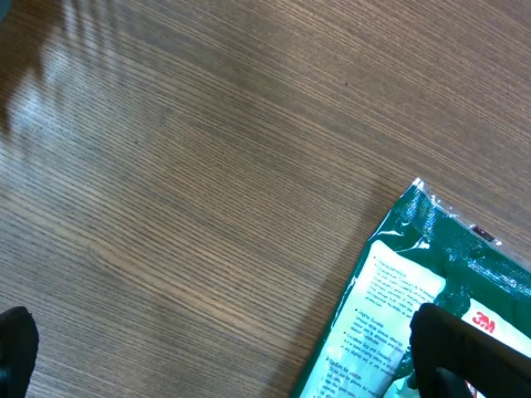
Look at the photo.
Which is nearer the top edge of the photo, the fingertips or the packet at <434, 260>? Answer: the packet at <434, 260>
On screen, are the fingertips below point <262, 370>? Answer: no
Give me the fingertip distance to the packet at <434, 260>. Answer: 0.184 meters
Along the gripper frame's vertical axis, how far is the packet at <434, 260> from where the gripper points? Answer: down by 0.060 meters
